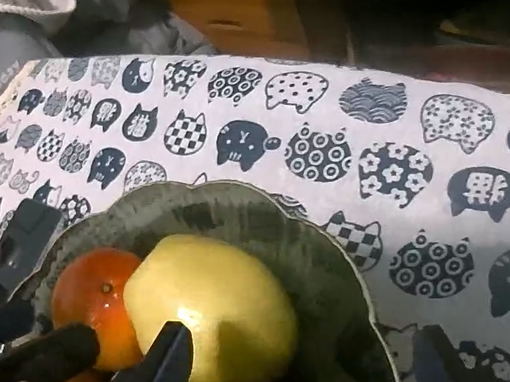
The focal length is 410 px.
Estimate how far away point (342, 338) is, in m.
0.187
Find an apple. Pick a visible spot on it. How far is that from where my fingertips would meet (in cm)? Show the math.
Where the fingertips would meet: pixel (302, 341), depth ≈ 12.9 cm
Apple: pixel (212, 310), depth ≈ 15.5 cm
Forward = object depth - fingertip depth = 15.5 - 12.9 = 2.6 cm
Right of the fingertips ≈ -3.5 cm
Down from the fingertips ≈ -0.4 cm
Distance = sqrt(forward^2 + right^2 + down^2) = sqrt(2.6^2 + (-3.5)^2 + (-0.4)^2) = 4.4 cm
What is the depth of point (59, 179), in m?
0.313
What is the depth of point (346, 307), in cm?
19.0
